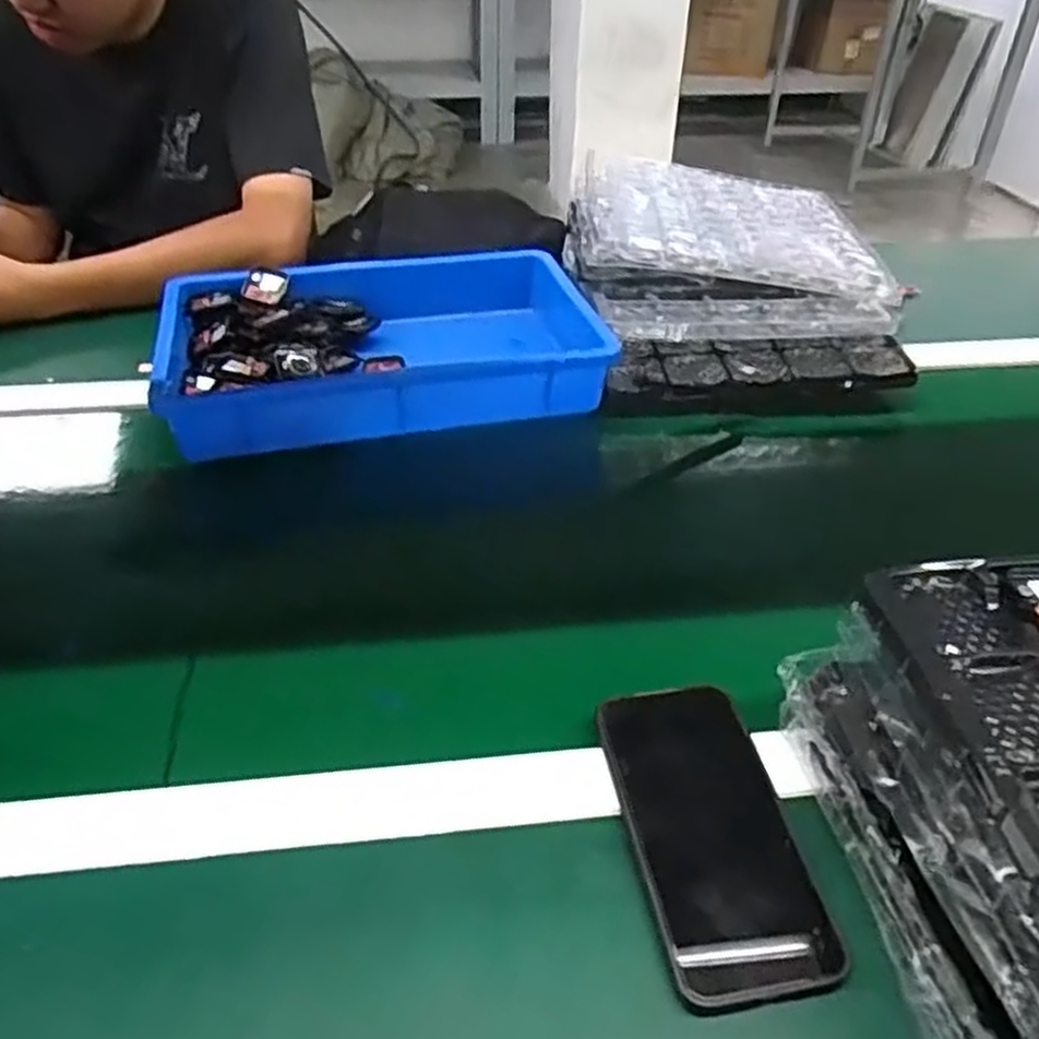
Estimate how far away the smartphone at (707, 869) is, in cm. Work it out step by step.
Opposite edges: (674, 688), (772, 1001)
Physical size parallel to the image plane ≈ 16.2 cm
Size in pixels = sqrt((772 - 674)^2 + (1001 - 688)^2) = 328 px
Focal length ≈ 870 px
Distance = focal length * physical size / size in pixels = 870 * 16.2 / 328 = 43.0 cm
